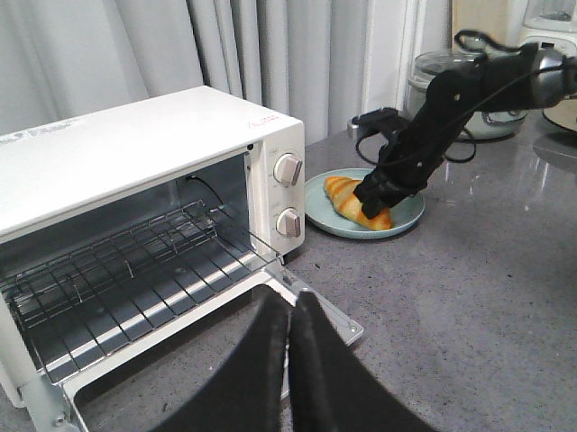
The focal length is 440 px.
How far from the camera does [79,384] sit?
403 millimetres

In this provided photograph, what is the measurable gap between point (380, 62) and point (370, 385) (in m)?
1.01

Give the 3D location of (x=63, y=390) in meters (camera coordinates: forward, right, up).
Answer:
(0.391, -0.196, -0.167)

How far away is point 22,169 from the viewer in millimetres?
409

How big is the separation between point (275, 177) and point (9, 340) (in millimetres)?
288

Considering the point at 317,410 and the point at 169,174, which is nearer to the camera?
the point at 317,410

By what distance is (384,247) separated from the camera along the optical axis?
0.63 metres

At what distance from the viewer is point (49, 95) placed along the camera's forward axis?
0.59m

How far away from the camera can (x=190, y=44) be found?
0.69 meters

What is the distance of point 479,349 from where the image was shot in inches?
18.70

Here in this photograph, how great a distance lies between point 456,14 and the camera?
1.06 m

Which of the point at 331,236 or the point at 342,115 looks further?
the point at 342,115

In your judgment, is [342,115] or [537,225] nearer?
[537,225]

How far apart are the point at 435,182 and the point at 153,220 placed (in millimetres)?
481

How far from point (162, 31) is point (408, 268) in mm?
491

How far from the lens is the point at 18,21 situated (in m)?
0.54

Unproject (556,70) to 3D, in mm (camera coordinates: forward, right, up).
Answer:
(415, 247, 118)
